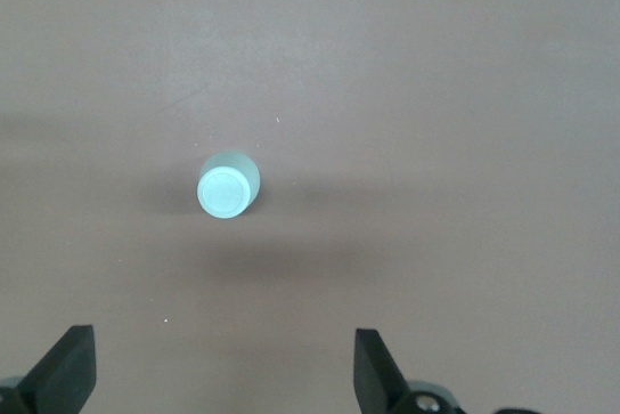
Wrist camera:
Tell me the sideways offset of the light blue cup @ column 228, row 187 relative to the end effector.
1.8 cm to the left
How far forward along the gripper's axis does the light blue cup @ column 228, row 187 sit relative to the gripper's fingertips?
30.7 cm
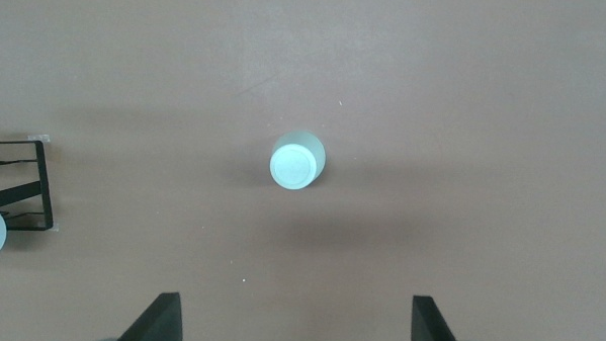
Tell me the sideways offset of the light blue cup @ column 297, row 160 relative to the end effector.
2.0 cm to the left
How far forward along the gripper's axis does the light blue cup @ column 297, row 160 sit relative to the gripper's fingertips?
31.4 cm
